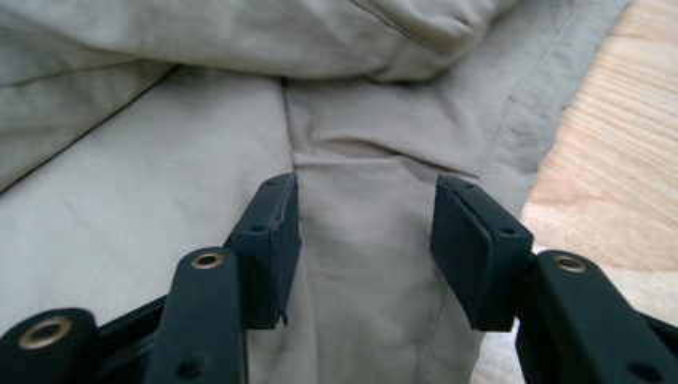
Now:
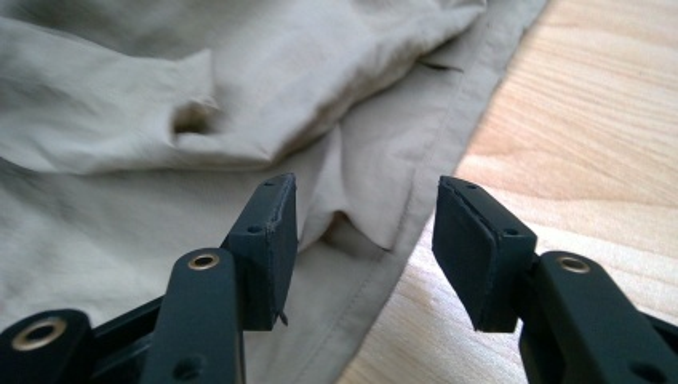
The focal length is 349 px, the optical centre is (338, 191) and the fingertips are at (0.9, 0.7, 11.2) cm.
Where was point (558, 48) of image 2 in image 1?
[625, 66]
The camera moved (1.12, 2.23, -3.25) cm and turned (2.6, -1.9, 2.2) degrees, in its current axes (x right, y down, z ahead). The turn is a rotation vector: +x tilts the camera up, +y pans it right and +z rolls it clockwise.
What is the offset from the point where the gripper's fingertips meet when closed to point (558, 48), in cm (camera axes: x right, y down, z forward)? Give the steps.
Same point in image 1: (625, 66)
Lens distortion: small
Corrected for the turn = (625, 66) rotated by (-2.6, 1.9, -2.2) degrees = (635, 69)
Shift in x = 635 - 558 = 77 px
Pixels from centre = 635 - 338 = 297 px
Depth = (focal length * move right - pixels from centre * move ahead) / shift = (349 * 1.12 - 297 * (-3.25)) / 77 = (390.88 - (-965.25)) / 77 = 1356.13 / 77 = 17.6 cm
Right of the camera = (x - centre x) * depth / focal length = (558 - 338) * 17.6 / 349 = 11.1 cm
Down from the camera = (y - centre y) * depth / focal length = (48 - 191) * 17.6 / 349 = -7.2 cm
Offset = (right, down, depth) - fingertips = (11.1, -7.2, 17.6) - (0.9, 0.7, 11.2) = (10.2, -7.9, 6.4) cm
Would the fingertips close on that exact spot? no
